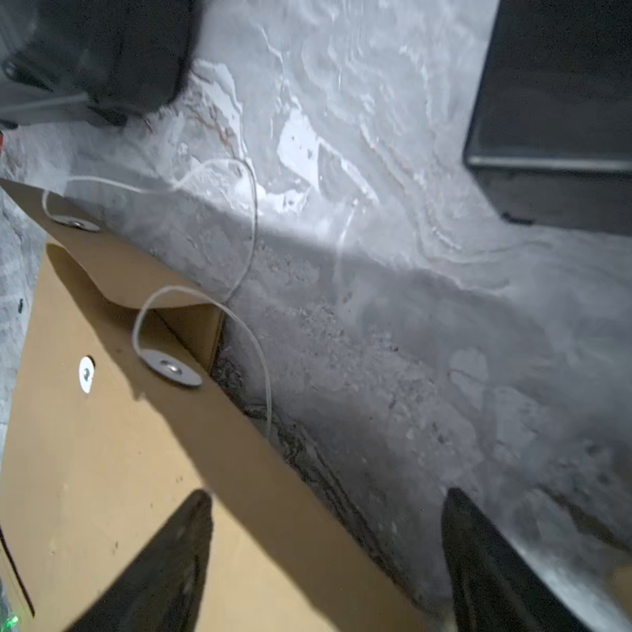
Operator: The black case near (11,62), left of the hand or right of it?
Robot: left
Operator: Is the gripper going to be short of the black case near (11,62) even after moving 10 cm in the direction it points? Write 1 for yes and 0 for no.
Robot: 1
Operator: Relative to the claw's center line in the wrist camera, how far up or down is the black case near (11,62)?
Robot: up: 11.2 cm
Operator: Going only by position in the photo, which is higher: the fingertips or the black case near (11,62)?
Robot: the black case near (11,62)
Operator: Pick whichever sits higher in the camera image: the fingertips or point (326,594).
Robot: the fingertips
